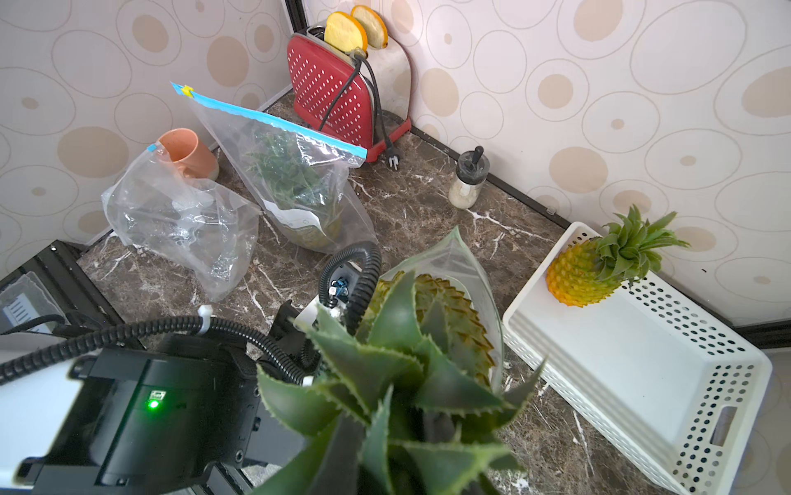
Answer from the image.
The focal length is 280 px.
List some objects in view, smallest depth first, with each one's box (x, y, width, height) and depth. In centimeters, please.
- clear plastic bag: [173, 84, 204, 169], 36.3 cm
- white plastic basket: [503, 222, 269, 273], 48.1 cm
- clear plastic bag: [102, 143, 159, 159], 52.2 cm
- glass jar: [448, 146, 42, 64], 53.8 cm
- yellow bread slice: [324, 12, 44, 41], 54.3 cm
- red toaster: [287, 26, 124, 142], 55.7 cm
- yellow bread slice: [351, 5, 37, 44], 55.8 cm
- orange mug: [158, 128, 61, 52], 57.3 cm

